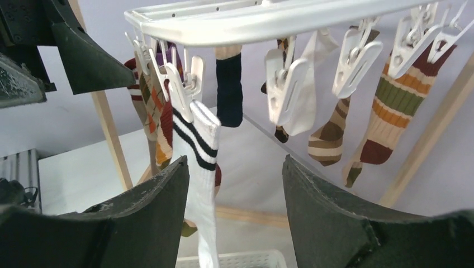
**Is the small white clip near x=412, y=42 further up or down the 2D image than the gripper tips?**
Up.

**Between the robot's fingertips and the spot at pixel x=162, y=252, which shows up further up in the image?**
The robot's fingertips.

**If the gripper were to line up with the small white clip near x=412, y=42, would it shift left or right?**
right

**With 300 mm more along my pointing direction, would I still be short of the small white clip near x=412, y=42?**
Nope.

